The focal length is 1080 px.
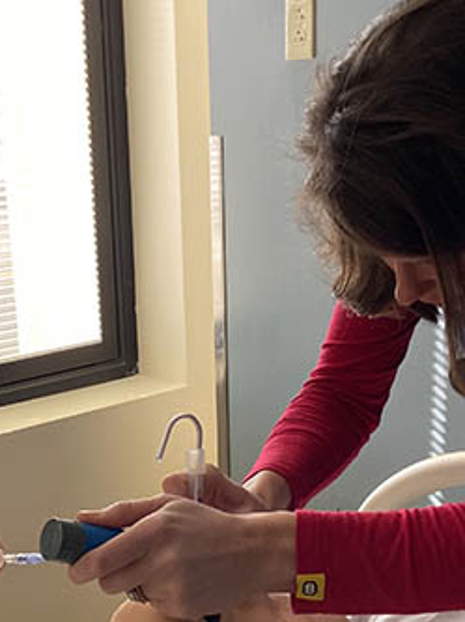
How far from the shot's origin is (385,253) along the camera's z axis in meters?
1.12

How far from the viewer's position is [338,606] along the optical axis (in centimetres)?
111

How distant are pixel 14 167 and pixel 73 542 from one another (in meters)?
1.82

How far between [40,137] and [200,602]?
1923mm

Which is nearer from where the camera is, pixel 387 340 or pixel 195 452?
pixel 195 452

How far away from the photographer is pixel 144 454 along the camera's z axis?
2.80 metres

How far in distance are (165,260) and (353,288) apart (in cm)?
159

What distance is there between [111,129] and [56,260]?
370mm

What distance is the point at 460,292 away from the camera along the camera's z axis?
3.71 ft

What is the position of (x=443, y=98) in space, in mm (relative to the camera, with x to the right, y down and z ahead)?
(194, -195, 1056)

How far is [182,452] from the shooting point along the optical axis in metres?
2.81

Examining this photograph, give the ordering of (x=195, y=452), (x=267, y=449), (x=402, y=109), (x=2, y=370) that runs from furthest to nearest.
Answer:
(x=2, y=370)
(x=267, y=449)
(x=195, y=452)
(x=402, y=109)

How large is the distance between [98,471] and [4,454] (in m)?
0.29

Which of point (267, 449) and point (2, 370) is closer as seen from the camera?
point (267, 449)

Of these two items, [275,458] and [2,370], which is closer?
[275,458]

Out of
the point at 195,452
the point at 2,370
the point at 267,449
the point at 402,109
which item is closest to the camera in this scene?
the point at 402,109

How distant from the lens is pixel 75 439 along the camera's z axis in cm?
262

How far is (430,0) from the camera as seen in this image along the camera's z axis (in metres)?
1.10

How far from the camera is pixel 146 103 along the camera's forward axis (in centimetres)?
288

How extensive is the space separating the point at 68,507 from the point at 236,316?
0.74 m

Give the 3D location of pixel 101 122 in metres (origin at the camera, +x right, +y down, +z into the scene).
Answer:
(-0.35, -0.49, 2.90)

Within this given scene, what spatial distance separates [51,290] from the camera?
2.89m

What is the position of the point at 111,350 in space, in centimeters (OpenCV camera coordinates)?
(-34, 11, 298)
